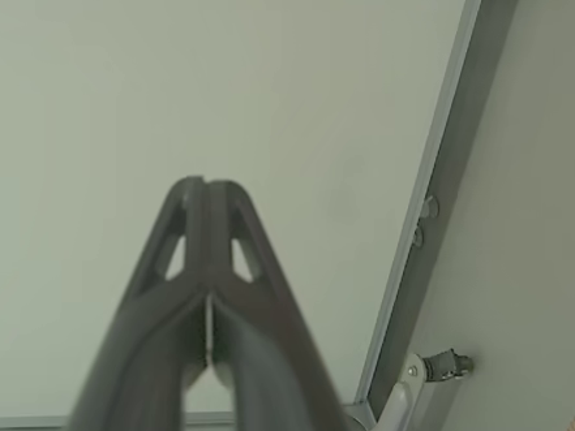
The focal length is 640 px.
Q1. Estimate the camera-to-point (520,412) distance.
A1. 845mm.

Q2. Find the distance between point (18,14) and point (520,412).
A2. About 754mm, straight-line.

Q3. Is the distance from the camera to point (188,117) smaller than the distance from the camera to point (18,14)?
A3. Nope.

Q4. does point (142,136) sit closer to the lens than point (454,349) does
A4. Yep.

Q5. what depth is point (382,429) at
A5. Close to 999mm.

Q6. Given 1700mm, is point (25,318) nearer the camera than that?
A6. Yep.

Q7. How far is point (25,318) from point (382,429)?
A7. Best guess: 542mm.

